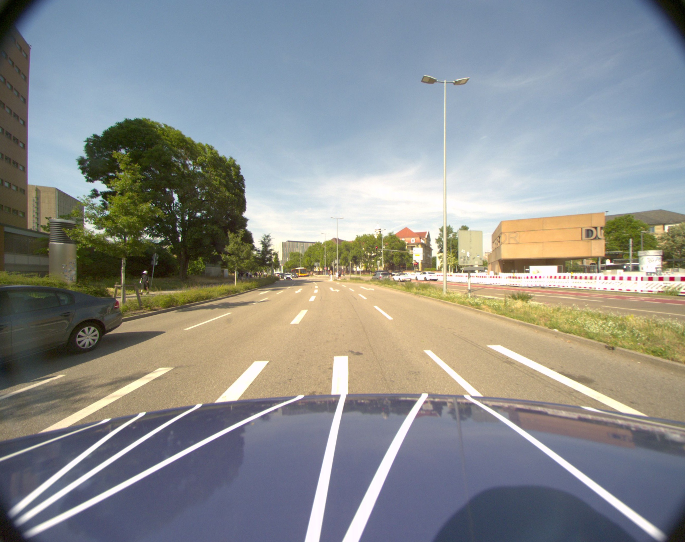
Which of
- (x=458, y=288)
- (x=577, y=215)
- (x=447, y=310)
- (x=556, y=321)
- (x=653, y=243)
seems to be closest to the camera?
(x=556, y=321)

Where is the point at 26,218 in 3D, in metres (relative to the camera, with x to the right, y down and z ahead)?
(-50.31, -8.78, 38.16)

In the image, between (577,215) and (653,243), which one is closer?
(577,215)

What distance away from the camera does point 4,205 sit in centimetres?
3401

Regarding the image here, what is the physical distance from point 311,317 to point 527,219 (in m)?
31.1

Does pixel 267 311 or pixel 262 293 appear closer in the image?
pixel 267 311

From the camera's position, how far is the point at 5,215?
112 ft

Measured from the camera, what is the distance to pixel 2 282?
402 inches

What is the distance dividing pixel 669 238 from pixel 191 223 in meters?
125

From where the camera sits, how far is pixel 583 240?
26.3 metres

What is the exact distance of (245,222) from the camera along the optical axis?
30.8 metres

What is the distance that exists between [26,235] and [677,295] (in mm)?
43135

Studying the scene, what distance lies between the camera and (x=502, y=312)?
7925mm

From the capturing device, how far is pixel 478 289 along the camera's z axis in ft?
69.3

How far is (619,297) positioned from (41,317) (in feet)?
75.1

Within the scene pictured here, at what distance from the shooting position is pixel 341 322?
7.92 metres

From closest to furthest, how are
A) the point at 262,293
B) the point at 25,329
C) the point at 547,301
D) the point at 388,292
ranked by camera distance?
the point at 25,329, the point at 547,301, the point at 388,292, the point at 262,293

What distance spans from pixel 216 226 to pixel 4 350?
98.8ft

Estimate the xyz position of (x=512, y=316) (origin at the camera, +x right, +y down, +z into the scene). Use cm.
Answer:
(537, 136, 767)

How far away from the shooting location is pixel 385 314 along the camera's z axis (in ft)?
29.8

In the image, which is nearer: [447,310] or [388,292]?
[447,310]

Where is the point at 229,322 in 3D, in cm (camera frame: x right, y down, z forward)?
(-402, 173, 849)

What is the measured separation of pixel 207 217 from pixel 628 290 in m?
36.6
